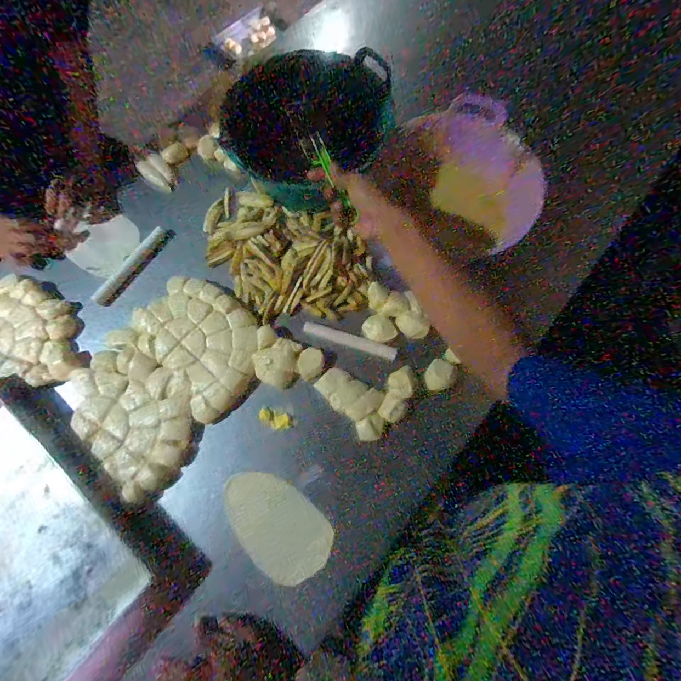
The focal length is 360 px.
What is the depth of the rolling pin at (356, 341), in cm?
63.7
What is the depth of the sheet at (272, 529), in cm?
57.4
